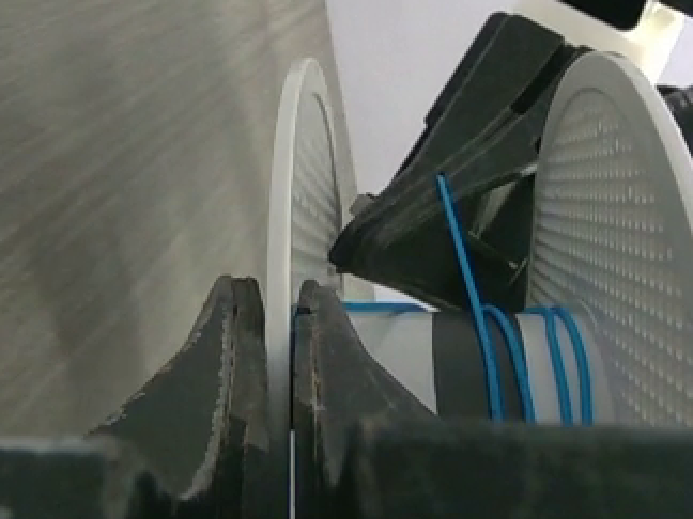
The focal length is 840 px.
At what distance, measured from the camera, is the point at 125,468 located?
0.125ft

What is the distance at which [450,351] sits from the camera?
0.18 meters

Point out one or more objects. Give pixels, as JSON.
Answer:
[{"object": "thin blue cable", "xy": [555, 359]}]

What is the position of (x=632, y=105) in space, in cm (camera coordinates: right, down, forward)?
(5.2, -2.8, 15.5)

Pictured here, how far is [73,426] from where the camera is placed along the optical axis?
0.813 feet

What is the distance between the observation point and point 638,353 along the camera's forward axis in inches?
5.98

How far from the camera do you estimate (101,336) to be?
0.869ft

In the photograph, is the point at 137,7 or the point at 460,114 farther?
the point at 137,7

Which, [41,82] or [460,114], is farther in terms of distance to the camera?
[460,114]

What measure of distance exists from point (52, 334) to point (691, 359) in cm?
17.3

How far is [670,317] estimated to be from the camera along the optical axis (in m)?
0.14

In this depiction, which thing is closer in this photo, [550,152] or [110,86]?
[550,152]

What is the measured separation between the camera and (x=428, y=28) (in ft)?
2.03

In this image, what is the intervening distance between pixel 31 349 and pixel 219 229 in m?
0.14

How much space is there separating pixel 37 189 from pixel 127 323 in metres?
0.07

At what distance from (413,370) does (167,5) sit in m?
0.21

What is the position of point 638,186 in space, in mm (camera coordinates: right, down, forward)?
(52, -13, 154)

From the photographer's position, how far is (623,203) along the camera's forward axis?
16.1 cm
